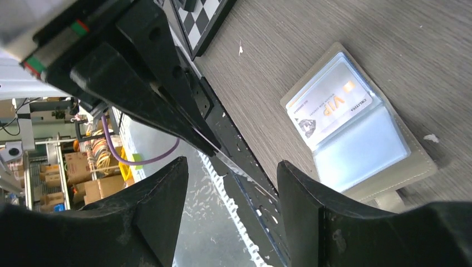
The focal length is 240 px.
Q: Along its longest axis, how long is the thin whitish credit card at <321, 108> (cm)? Answer in a sentence.
A: I'd guess 8.9 centimeters.
Q: For a 4 centimeters opening, is the thin whitish credit card at <321, 108> narrow enough? Return a boolean.
A: False
Q: How far away from the viewer does the thin whitish credit card at <321, 108> sit (cm)? Answer in a sentence.
A: I'd say 27.4 centimeters.
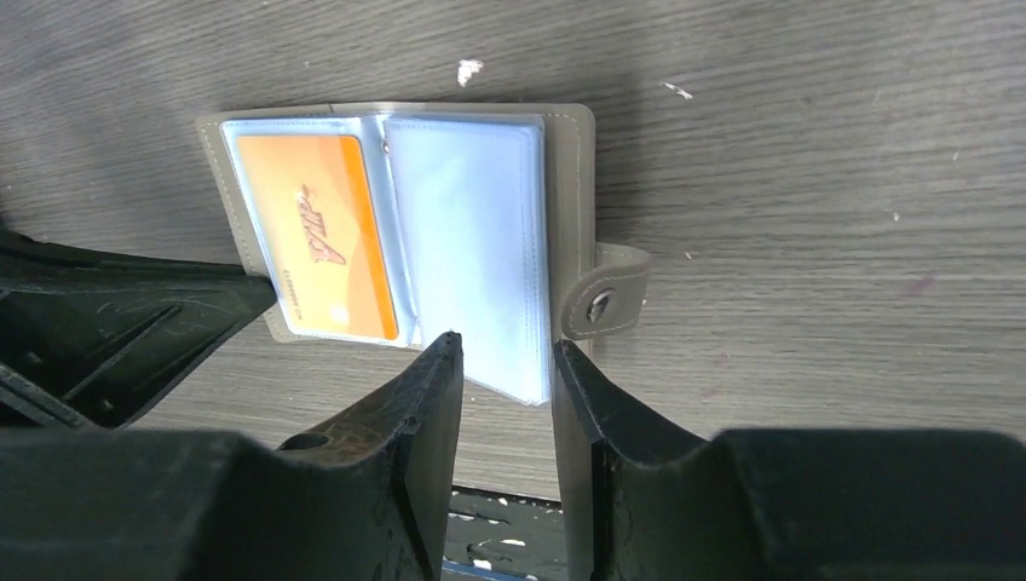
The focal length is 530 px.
Q: Along its longest axis, how long is the orange card at <304, 170> (cm)? Answer in a sentence.
A: I'd guess 8.4 centimeters.
Q: How far away from the viewer does the orange card at <304, 170> sit (cm)? Answer in a sentence.
A: I'd say 19.3 centimeters.
